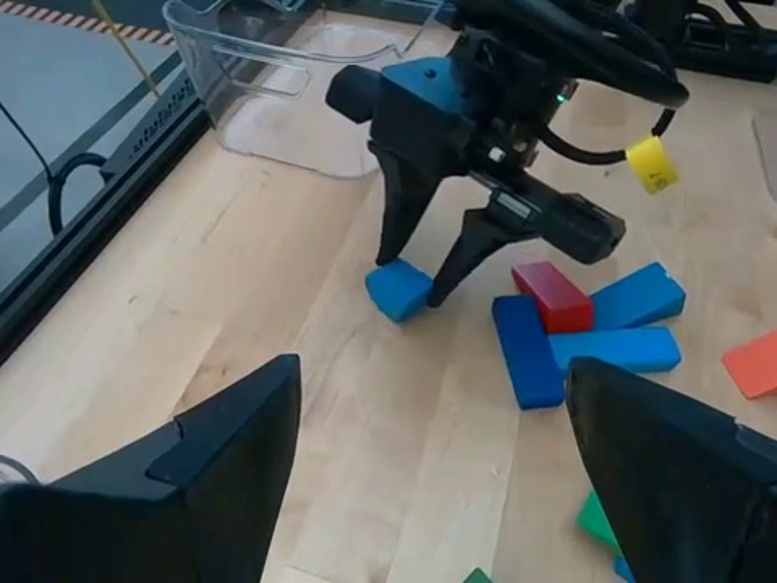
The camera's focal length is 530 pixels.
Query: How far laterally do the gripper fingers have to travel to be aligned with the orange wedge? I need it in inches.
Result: For the orange wedge: 8.4 inches right.
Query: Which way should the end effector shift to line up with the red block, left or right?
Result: That's right.
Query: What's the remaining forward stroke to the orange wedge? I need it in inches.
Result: 6.8 inches or so.
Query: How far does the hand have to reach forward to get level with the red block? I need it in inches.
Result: It's 8.1 inches.
